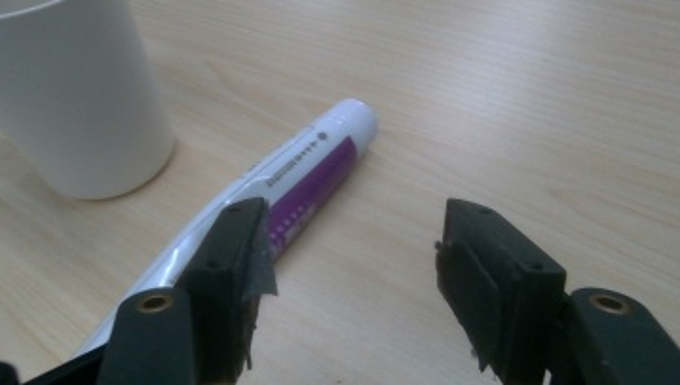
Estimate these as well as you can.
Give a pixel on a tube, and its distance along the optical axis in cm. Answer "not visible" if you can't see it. (293, 186), 18.0 cm
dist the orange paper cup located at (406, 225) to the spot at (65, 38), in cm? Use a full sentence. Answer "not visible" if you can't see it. not visible
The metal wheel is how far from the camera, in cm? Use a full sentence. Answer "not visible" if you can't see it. not visible
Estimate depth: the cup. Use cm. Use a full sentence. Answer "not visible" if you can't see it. Relative to the camera, the cup sits at a depth of 15.2 cm.
